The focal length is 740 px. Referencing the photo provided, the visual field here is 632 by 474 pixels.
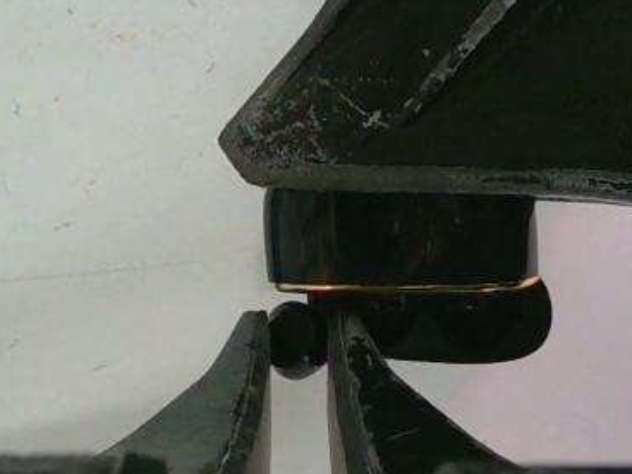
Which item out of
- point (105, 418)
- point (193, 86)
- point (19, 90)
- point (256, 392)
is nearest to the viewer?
point (256, 392)

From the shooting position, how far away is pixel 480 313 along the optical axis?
152mm

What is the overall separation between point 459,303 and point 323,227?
0.113ft

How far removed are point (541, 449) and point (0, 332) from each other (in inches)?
23.23

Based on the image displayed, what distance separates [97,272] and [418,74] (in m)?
0.313

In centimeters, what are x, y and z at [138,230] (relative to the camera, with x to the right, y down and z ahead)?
(-9.8, -0.3, 40.4)

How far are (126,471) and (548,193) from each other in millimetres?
85

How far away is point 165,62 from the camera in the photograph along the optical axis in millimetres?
363

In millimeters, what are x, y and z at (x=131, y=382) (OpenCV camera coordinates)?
(-116, 91, 462)

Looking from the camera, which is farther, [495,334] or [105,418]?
[105,418]

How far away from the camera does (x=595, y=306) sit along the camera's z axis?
735mm

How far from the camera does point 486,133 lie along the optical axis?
116mm

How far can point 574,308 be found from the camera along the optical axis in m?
0.747

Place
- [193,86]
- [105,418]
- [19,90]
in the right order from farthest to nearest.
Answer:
[105,418] > [193,86] > [19,90]

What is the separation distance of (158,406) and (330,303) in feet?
1.233

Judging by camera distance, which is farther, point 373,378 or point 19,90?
point 19,90

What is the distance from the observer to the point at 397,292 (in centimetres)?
14.1

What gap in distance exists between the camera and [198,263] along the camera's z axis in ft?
1.472

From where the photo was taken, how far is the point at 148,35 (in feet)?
1.146

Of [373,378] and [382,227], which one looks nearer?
[373,378]

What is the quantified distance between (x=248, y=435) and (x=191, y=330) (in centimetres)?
40.1

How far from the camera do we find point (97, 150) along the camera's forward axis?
1.187ft

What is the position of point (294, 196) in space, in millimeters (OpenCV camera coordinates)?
(-4, -8, 140)
